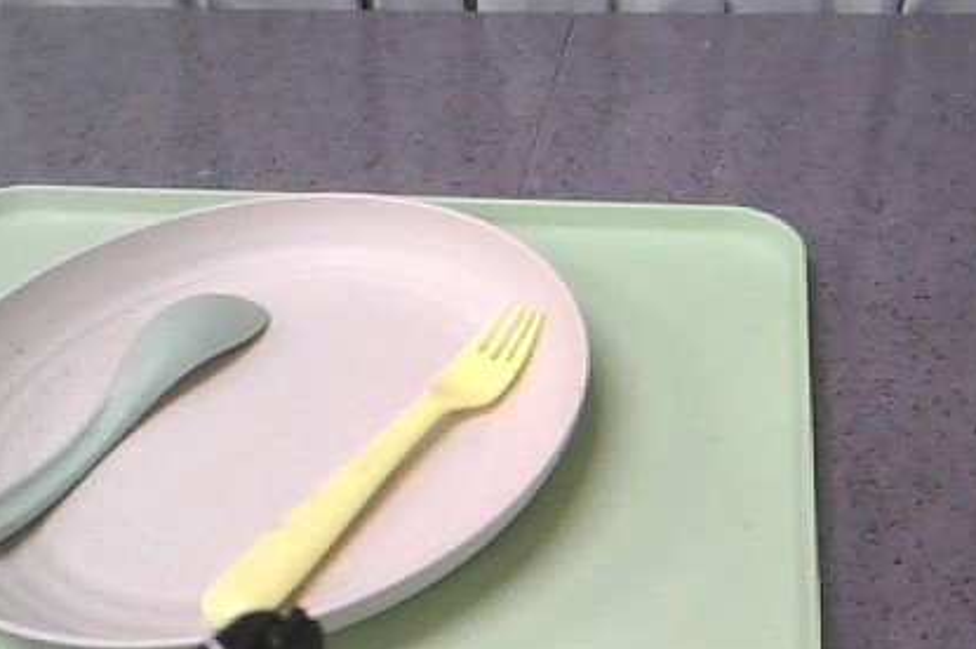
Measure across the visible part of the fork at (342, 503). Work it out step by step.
Physical size: about 15.8 cm
Edges: (216, 624), (543, 312)
Apparent size = sqrt((543 - 216)^2 + (624 - 312)^2) = 452 px
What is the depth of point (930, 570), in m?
0.35
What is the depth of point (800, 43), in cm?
65.3
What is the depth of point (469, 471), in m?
0.39
